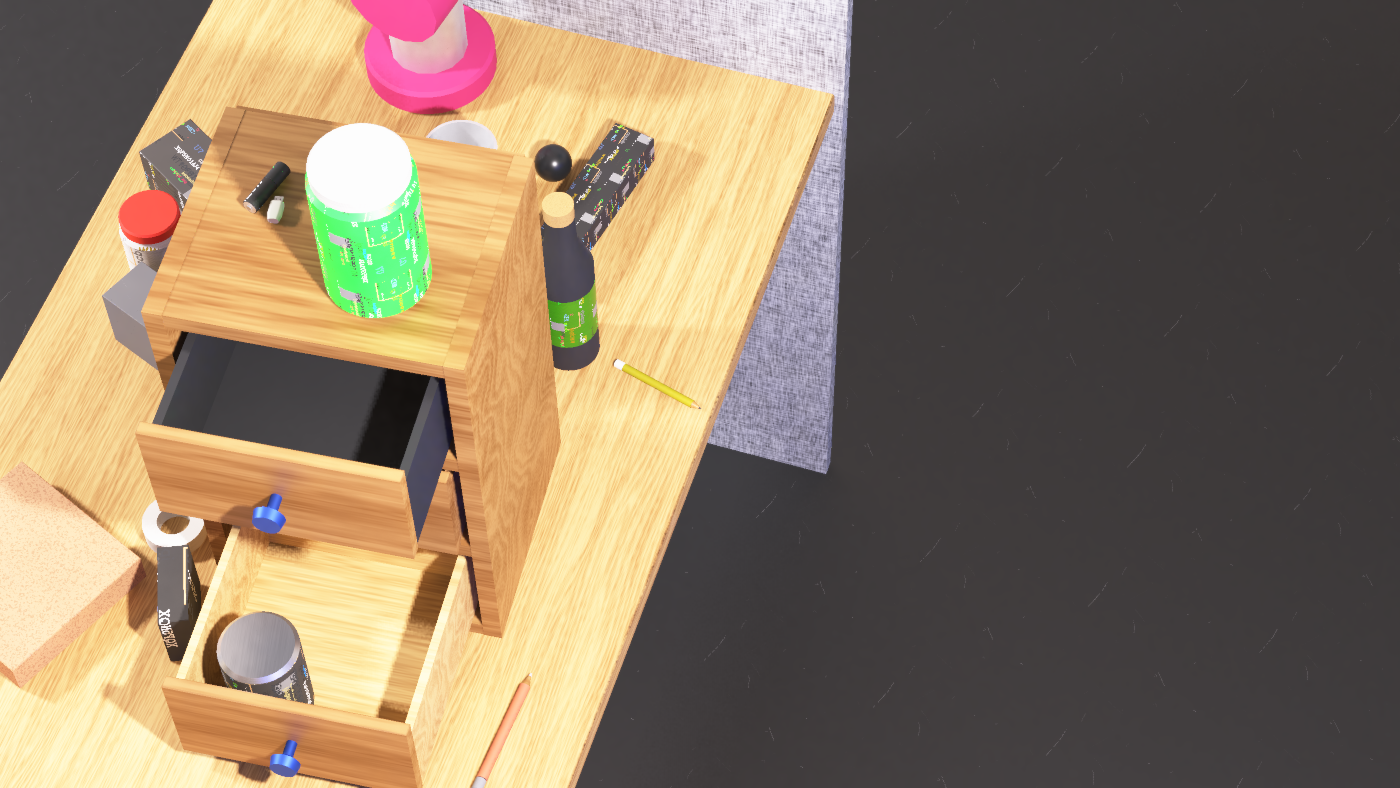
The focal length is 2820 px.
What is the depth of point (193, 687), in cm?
247.0
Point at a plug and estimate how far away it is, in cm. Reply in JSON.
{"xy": [275, 209], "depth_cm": 237.3}
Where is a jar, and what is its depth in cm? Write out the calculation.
Position in the image: (368, 220)
Edge pixels: (314, 228), (422, 212)
Apparent size = √((422 - 314)² + (228 - 212)²) = 109 px
Real size ≈ 8.6 cm
Depth = focal length · real size / apparent size = 2820 · 8.6 / 109 = 222.5 cm
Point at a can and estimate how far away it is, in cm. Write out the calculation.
Position in the image: (265, 657)
Edge pixels: (218, 643), (305, 661)
Apparent size = √((305 - 218)² + (661 - 643)²) = 89 px
Real size ≈ 7.9 cm
Depth = focal length · real size / apparent size = 2820 · 7.9 / 89 = 250.3 cm
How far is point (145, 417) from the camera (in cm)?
279.9
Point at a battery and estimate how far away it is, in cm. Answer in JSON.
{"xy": [266, 187], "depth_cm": 238.0}
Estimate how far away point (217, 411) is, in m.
2.436
